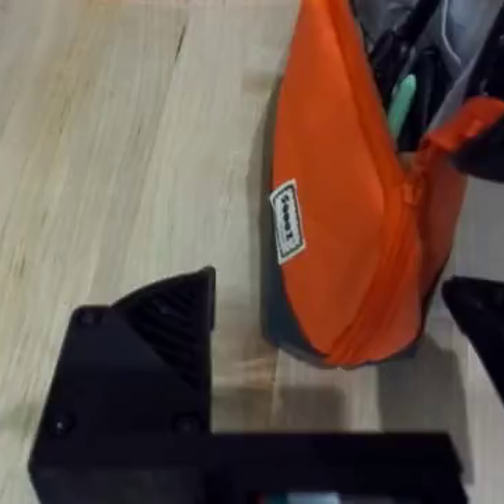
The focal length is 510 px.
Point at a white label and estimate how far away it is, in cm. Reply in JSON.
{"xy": [283, 198], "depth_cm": 22.6}
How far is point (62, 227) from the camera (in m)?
0.292
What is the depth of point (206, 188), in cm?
30.2
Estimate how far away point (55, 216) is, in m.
0.294
